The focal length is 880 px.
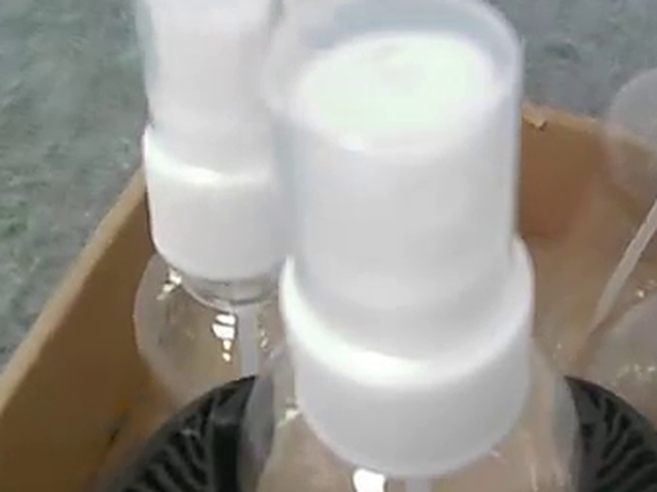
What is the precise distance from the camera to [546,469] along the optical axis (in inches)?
4.05

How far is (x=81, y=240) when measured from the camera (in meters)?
0.272

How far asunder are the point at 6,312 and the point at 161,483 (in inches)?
6.67

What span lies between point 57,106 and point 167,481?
0.223m

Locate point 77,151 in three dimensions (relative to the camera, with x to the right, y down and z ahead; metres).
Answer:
(-0.078, -0.030, 0.292)

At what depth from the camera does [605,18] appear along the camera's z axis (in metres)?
0.319

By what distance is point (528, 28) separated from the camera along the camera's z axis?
12.63 inches

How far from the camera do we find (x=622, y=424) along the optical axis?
111 mm

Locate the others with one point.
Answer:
(208,147)

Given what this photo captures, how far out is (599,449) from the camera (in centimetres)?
10.7

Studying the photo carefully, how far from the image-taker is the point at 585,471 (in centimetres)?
10.4

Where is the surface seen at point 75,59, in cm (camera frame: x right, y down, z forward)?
(-8.6, -6.4, 31.7)

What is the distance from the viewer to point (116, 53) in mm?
318
